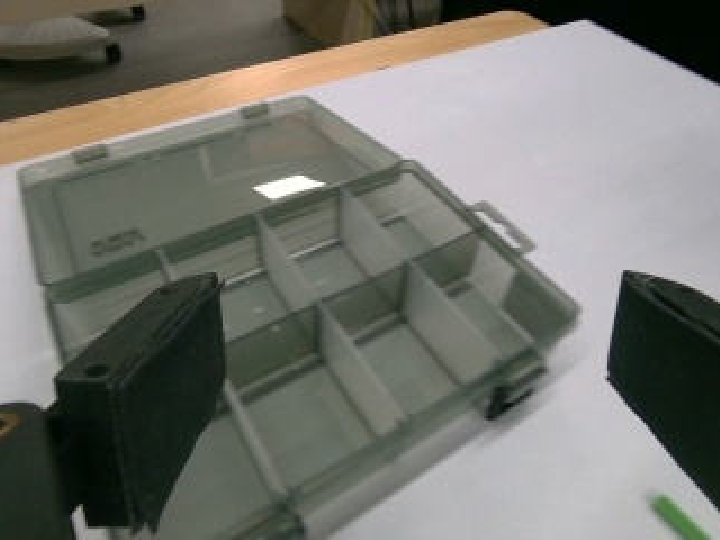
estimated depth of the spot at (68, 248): 25 centimetres.
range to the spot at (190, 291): 9 centimetres.
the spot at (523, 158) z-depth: 36 centimetres.
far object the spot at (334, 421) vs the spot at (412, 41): The spot at (412, 41).
